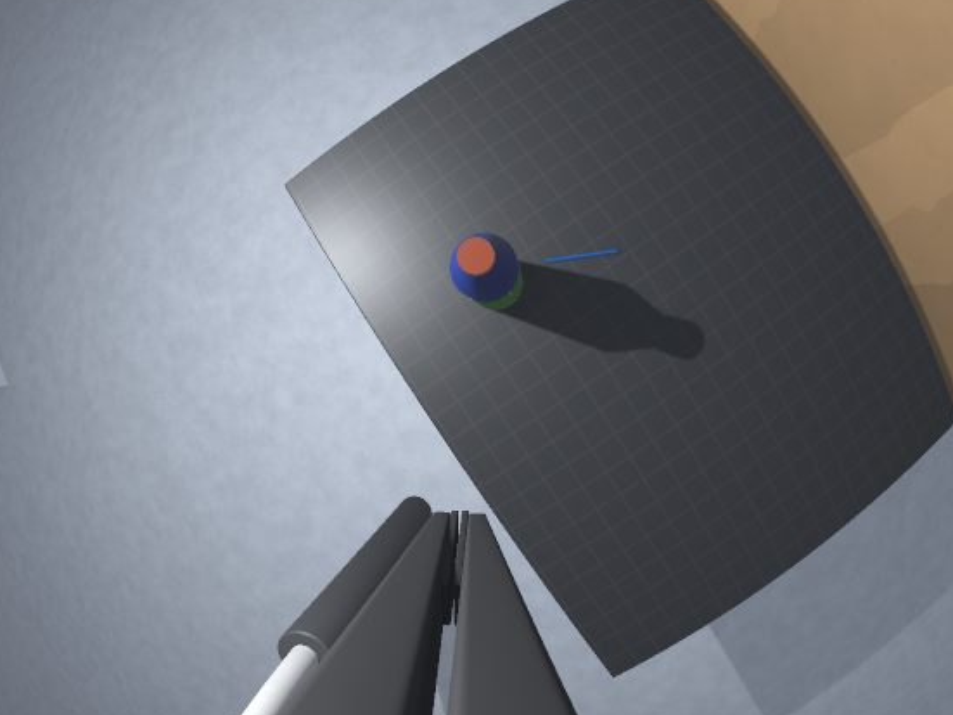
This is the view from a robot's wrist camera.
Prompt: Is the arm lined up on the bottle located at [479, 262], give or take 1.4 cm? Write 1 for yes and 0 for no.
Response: 0

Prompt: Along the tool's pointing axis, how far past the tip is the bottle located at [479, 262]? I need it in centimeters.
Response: Depth-wise, along the approach, the bottle located at [479, 262] lies in front of the fingers by 28.5 cm.

